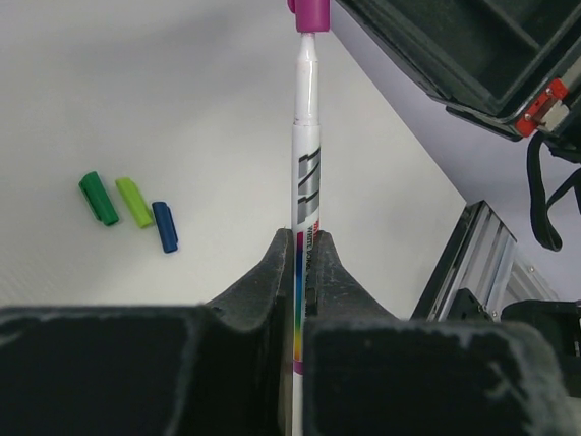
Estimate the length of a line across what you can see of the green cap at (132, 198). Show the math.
True size ~ 4.2 cm
Edges: (122, 178), (147, 225)
Apparent size = sqrt((147 - 122)**2 + (225 - 178)**2) = 53 px
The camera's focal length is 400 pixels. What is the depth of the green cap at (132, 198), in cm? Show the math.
Distance from the camera = focal length * true size / apparent size = 400 * 4.2 / 53 = 31.7 cm
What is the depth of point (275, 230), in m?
0.39
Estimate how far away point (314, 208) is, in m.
0.14
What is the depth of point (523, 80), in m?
0.13
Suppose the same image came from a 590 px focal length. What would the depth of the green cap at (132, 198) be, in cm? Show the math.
Distance from the camera = focal length * true size / apparent size = 590 * 4.2 / 53 = 46.8 cm
